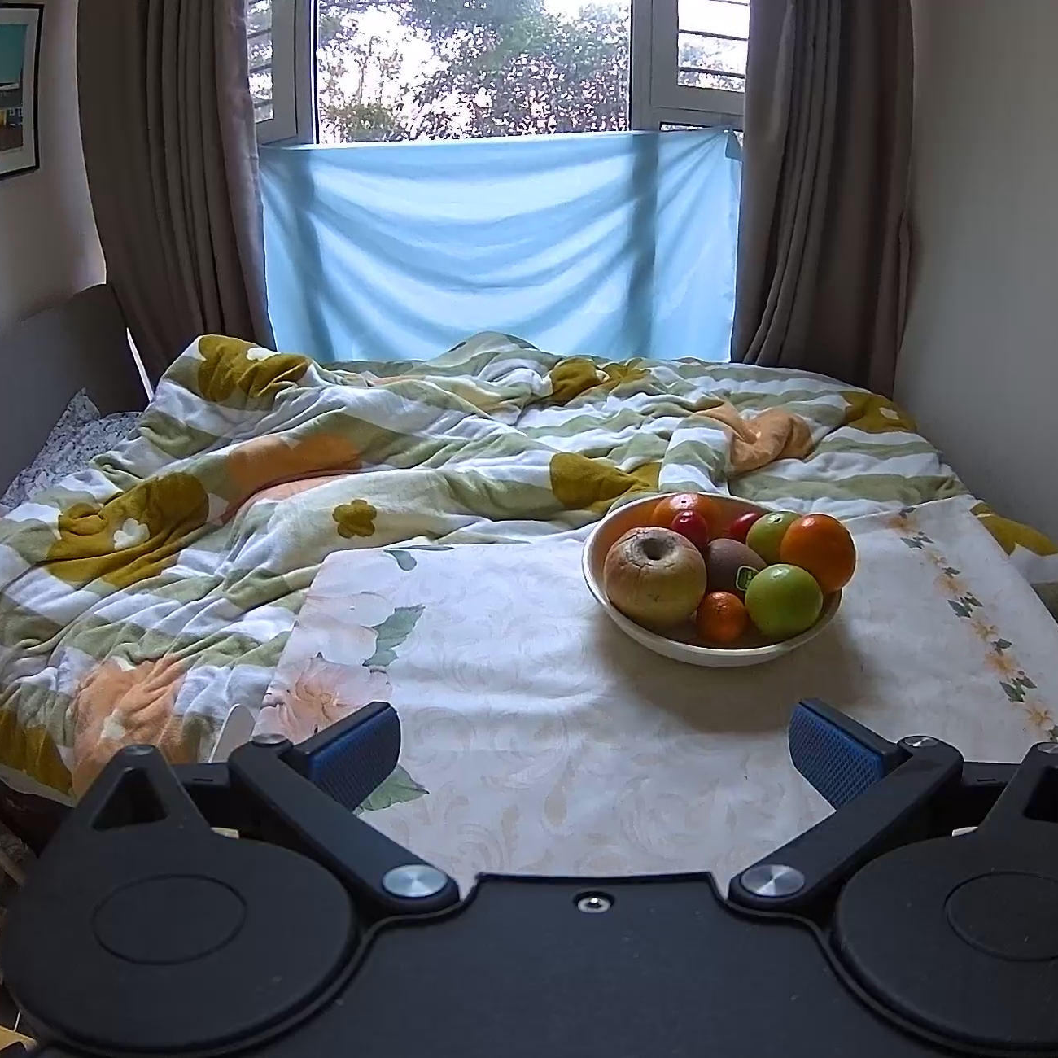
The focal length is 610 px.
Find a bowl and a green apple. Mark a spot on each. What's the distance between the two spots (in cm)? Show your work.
Bowl: at (754, 648), depth: about 41.2 cm
Green apple: at (786, 601), depth: about 39.2 cm
Difference in the image plane: about 3.8 cm
Depth difference = 41.2 - 39.2 = 2.0 cm
Straight-line distance = sqrt(difference in the image plane^2 + depth difference^2) = sqrt(3.8^2 + 2.0^2) = 4.3 cm
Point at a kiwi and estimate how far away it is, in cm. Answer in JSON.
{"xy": [727, 556], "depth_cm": 43.7}
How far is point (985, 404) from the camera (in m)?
1.069
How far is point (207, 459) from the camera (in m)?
0.880
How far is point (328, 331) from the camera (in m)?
1.518
